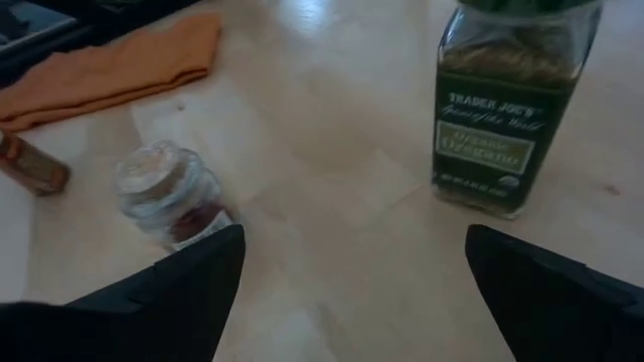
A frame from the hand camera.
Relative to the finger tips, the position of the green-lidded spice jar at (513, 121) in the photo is higher.
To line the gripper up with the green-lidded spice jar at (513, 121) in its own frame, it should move 0.05 m right and 0.04 m up.
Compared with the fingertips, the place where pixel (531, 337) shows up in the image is lower.
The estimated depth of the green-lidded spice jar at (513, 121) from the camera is 0.11 m.
